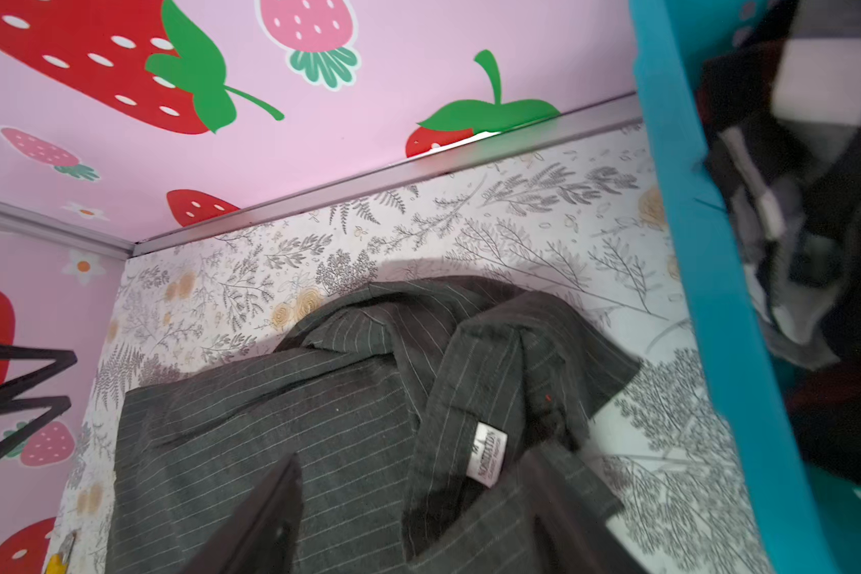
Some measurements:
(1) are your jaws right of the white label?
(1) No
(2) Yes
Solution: 1
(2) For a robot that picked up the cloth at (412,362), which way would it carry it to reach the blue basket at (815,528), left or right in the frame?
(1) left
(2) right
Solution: 2
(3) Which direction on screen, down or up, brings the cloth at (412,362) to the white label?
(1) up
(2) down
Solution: 2
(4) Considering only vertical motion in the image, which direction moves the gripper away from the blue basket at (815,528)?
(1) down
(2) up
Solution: 2
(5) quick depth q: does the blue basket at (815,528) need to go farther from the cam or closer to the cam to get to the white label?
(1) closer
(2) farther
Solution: 2
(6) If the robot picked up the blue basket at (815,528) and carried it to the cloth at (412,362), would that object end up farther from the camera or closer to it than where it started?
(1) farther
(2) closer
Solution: 1
